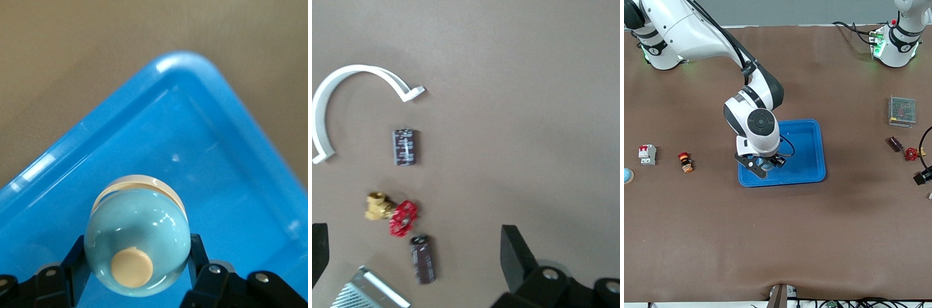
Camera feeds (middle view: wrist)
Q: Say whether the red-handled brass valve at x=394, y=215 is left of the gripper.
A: Yes.
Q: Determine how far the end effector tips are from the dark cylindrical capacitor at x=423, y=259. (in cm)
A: Roughly 27.0cm.
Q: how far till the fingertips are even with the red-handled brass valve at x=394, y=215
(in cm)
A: Roughly 21.7cm.
